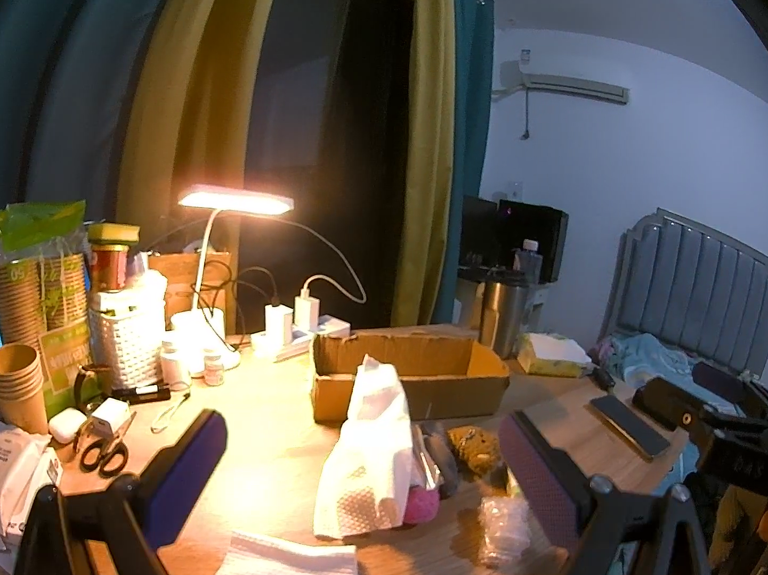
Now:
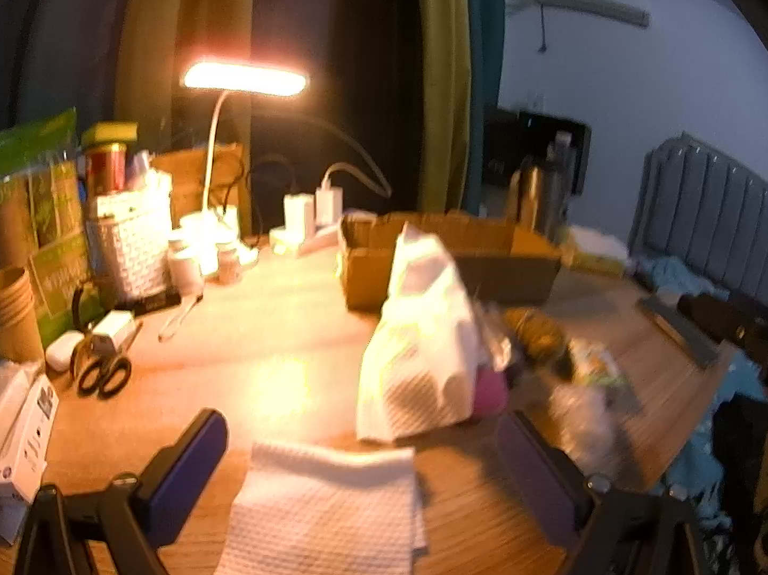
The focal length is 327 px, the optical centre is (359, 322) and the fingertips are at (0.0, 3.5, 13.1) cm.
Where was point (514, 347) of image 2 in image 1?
[451, 465]
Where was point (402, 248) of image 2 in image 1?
[362, 376]
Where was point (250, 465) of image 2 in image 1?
[229, 548]
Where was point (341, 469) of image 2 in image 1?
[299, 557]
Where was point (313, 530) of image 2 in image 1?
out of view
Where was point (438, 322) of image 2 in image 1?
[381, 450]
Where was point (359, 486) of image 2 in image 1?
[312, 571]
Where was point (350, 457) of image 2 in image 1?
[306, 549]
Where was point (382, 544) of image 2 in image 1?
out of view
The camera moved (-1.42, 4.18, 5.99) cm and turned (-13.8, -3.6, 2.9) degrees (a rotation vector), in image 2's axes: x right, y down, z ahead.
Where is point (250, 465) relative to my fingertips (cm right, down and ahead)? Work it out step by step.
In image 1: (229, 548)
Lens distortion: too large to triangulate
Depth by eye: about 17.9 cm
Right of the camera: about -6.7 cm
Down from the camera: about 8.8 cm
From the fingertips = (right, down, depth) - fingertips = (-6.7, 8.8, 17.9) - (0.0, 3.5, 13.1) = (-6.7, 5.3, 4.8) cm
Between the fingers? no
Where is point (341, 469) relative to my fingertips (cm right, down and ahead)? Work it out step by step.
In image 1: (299, 557)
Lens distortion: too large to triangulate
Depth by eye: about 17.6 cm
Right of the camera: about -1.0 cm
Down from the camera: about 8.5 cm
From the fingertips = (right, down, depth) - fingertips = (-1.0, 8.5, 17.6) - (0.0, 3.5, 13.1) = (-1.0, 5.0, 4.5) cm
Between the fingers? no
